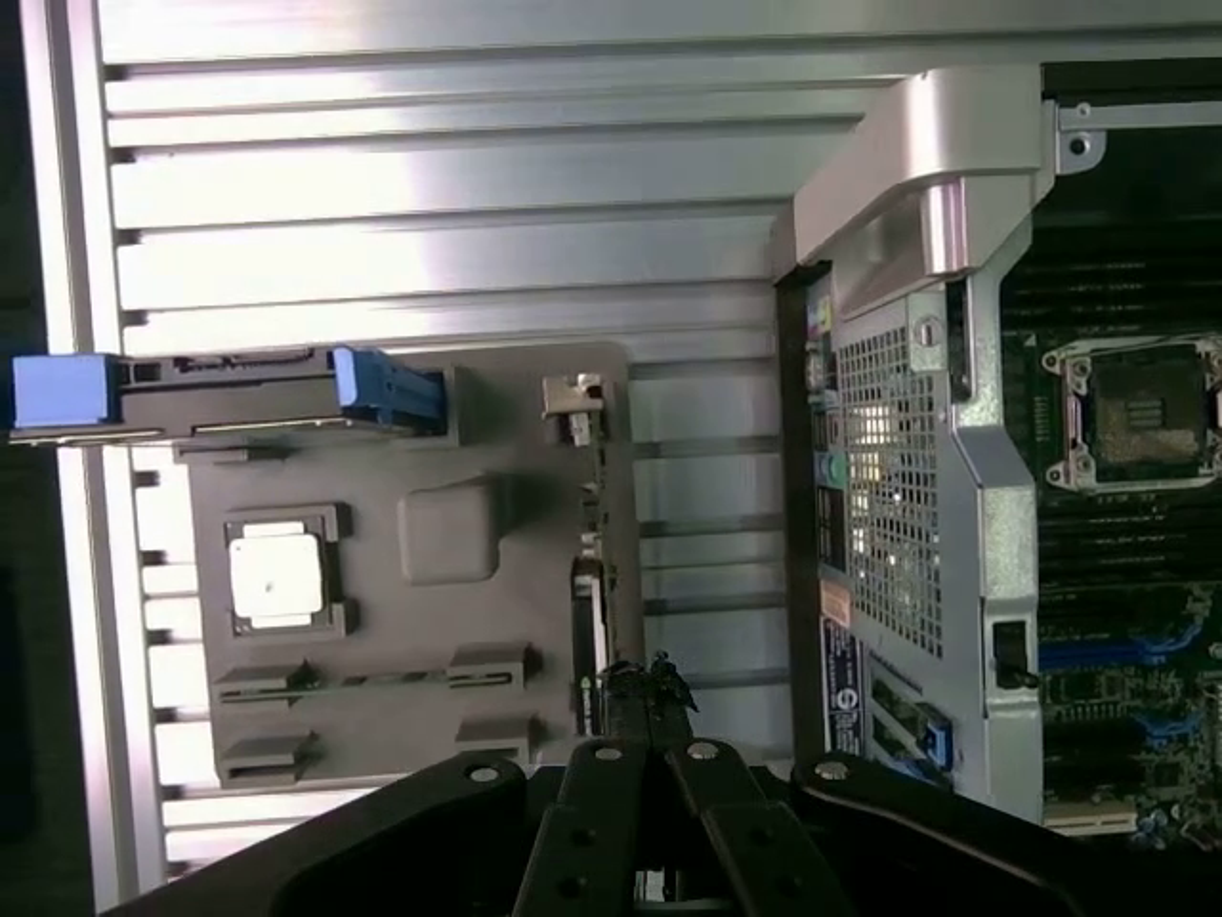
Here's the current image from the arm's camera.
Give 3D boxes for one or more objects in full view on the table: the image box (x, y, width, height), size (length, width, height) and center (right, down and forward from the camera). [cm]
silver computer case: [773, 67, 285, 753], [22.0, 4.7, 16.8], [10.8, -0.1, 29.7] cm

